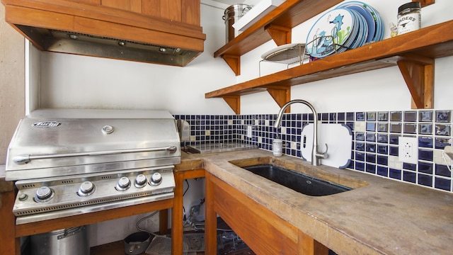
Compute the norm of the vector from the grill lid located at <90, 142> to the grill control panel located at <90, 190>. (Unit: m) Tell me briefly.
~0.218m

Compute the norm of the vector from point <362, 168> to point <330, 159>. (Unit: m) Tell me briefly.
Best guess: 0.144m.

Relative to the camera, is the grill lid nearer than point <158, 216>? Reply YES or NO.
YES.

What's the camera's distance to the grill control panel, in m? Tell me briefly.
Depth: 1.032m.

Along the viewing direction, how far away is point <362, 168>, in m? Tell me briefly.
Approximately 0.993m.

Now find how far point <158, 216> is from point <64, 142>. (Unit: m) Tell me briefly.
Best guess: 0.833m.

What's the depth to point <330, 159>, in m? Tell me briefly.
It's 1.107m away.

